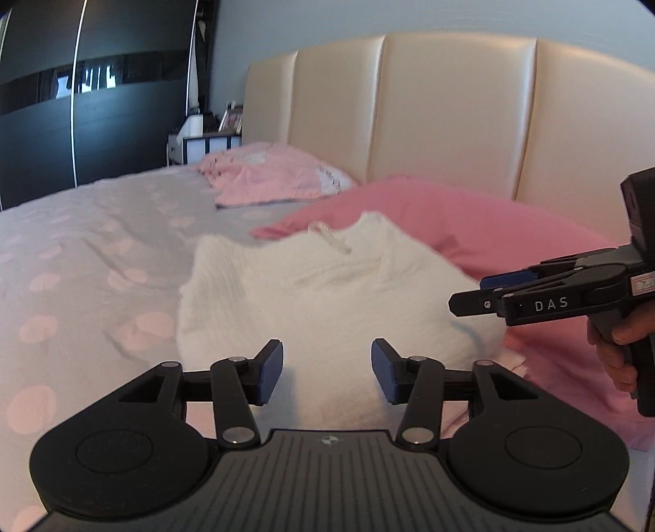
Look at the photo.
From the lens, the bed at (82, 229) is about 56.6 cm away.
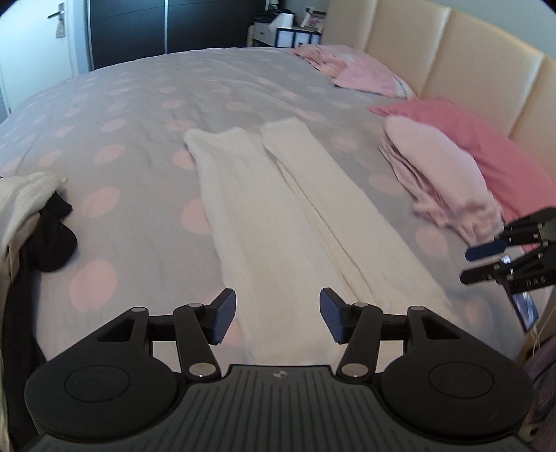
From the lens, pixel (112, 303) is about 24.3 cm away.
